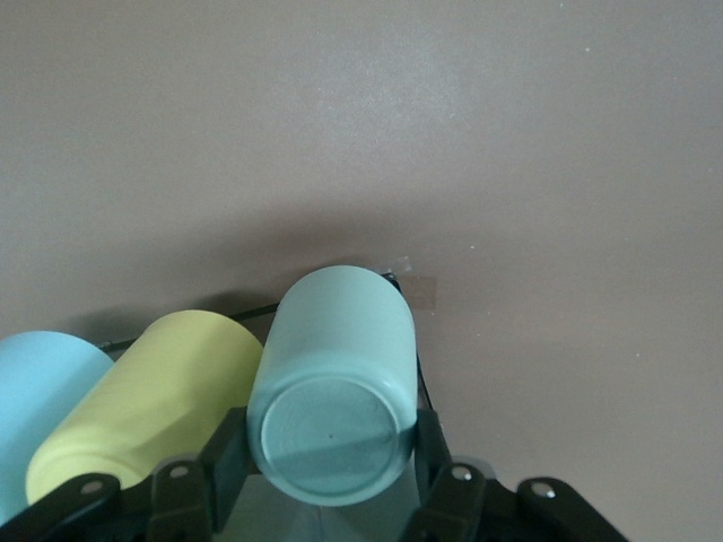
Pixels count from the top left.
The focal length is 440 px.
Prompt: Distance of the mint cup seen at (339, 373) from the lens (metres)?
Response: Somewhere near 0.133 metres.

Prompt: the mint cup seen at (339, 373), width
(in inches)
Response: I'd put it at 2.1 inches.

